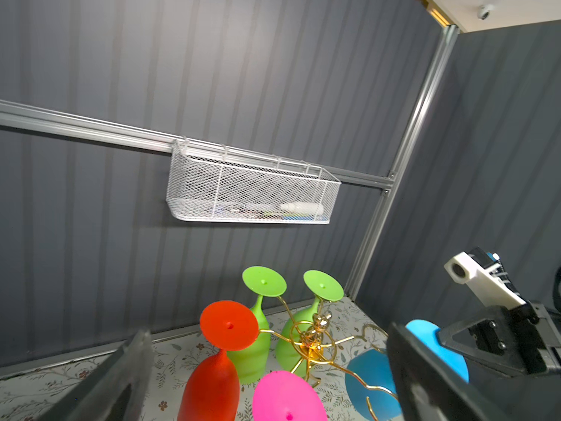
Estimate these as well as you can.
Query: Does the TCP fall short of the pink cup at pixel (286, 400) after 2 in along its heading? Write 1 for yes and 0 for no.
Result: 1
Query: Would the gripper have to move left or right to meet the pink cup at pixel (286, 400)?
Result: right
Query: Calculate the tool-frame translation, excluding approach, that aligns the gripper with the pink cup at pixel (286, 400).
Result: right: 0.7 in, down: 7.5 in
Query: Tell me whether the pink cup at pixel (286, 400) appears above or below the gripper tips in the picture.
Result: below
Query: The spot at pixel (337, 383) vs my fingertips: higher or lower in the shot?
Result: lower
